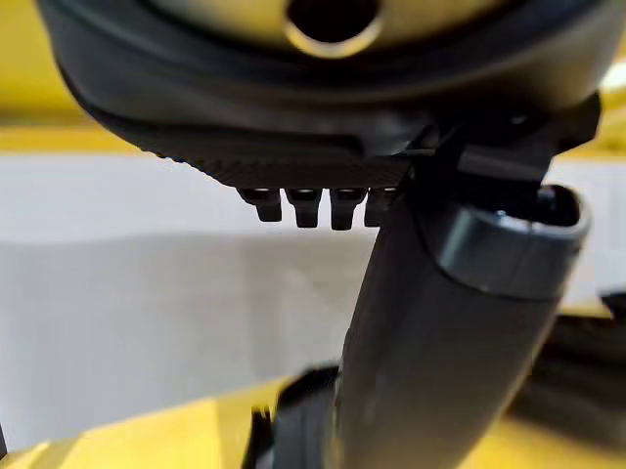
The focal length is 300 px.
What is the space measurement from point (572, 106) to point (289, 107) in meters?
0.054

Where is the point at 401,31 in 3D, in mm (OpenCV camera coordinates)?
(12, -34, 47)

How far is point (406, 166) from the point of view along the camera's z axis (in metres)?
0.070

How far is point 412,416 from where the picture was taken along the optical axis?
0.251 ft

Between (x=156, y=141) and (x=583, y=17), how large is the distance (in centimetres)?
8.1

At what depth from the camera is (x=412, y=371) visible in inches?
2.78

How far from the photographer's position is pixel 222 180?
9.1 centimetres

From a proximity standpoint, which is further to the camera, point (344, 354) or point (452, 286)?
point (344, 354)

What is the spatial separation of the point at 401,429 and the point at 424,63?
0.281ft

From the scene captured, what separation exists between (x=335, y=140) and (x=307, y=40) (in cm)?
1.9

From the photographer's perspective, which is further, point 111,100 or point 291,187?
point 291,187

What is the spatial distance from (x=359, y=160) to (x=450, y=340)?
0.150ft

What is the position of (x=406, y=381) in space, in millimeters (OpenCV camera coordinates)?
(19, 33, 72)

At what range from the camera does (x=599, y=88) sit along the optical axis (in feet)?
0.197

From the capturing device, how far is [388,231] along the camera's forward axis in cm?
6.9

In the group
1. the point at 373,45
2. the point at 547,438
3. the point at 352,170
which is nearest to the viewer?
the point at 373,45

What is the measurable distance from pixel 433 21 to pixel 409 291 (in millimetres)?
50

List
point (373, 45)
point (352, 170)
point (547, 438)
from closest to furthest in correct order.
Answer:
point (373, 45), point (352, 170), point (547, 438)

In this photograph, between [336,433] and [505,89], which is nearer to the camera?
[505,89]

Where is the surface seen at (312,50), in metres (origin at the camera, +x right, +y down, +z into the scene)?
(-0.003, -0.033, 0.050)

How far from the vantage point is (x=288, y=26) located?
4.7cm

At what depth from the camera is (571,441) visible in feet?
0.706

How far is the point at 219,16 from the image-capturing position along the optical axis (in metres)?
0.044
